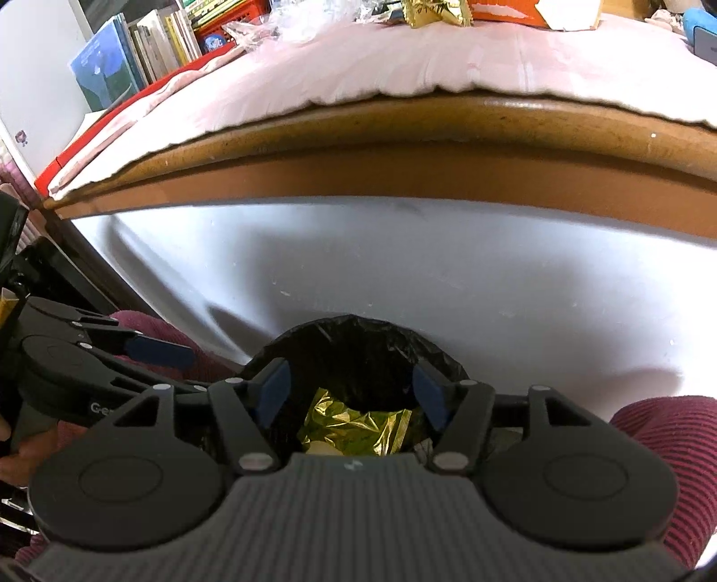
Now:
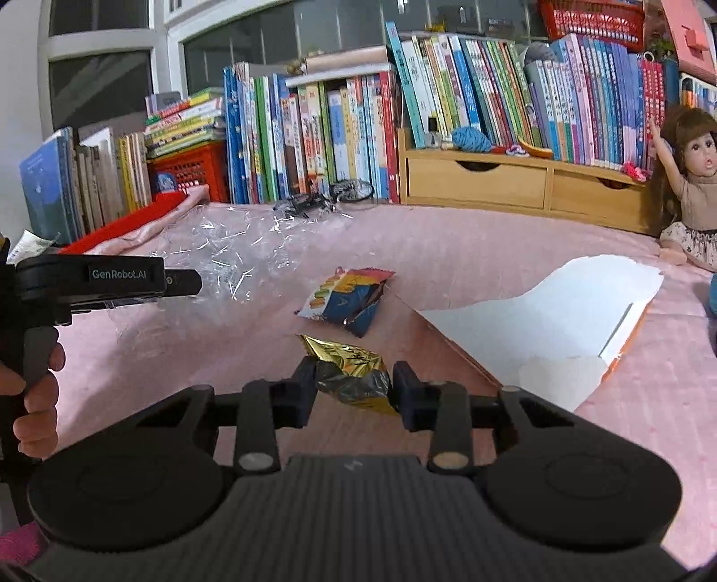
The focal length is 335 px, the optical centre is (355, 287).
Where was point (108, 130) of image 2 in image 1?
[153, 12]
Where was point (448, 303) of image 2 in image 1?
hidden
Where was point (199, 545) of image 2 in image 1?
on the gripper
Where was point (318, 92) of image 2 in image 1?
out of view
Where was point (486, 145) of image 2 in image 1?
out of view
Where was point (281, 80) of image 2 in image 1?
out of view
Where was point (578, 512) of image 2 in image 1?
on the gripper
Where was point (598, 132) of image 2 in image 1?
out of view
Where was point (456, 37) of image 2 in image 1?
out of view
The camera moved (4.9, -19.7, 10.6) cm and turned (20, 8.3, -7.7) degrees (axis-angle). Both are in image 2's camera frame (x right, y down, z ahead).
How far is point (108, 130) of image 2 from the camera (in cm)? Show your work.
Match in image 1: (153, 12)
Lens distortion: too large to triangulate
Depth ≈ 51.7 cm
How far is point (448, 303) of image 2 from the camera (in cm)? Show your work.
Match in image 1: hidden, so can't triangulate
Depth ≈ 27.5 cm
